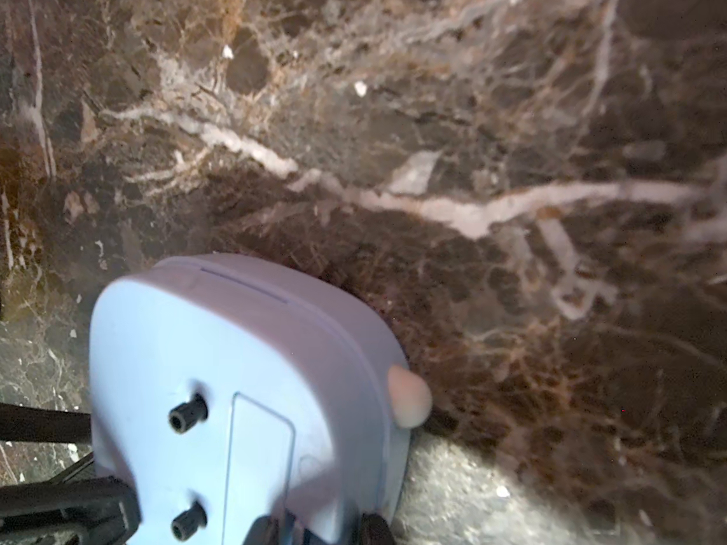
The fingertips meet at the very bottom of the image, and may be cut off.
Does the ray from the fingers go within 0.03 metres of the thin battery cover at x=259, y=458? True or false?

true

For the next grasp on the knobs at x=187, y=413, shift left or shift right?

Going by the photo, left.

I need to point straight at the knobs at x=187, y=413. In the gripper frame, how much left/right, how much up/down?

It's 0.030 metres to the left and 0.020 metres up in the gripper's frame.

